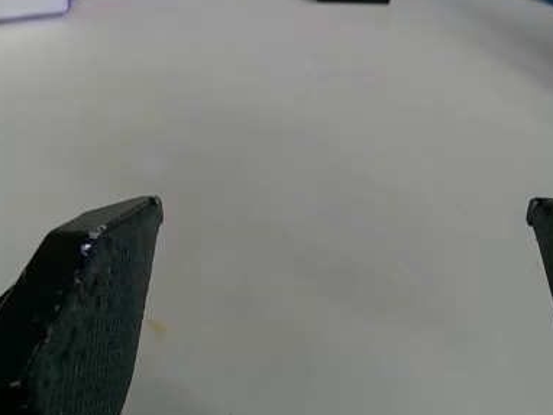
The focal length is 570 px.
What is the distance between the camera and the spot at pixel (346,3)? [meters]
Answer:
approximately 0.309 m
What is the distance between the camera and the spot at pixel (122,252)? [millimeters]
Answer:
approximately 83 mm
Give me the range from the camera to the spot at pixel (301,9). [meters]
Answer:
approximately 0.297 m
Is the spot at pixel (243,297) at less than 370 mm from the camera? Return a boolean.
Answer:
true
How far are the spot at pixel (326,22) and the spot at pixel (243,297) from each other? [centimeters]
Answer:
approximately 18.8 cm
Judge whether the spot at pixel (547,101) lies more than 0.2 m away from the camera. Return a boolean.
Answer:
true
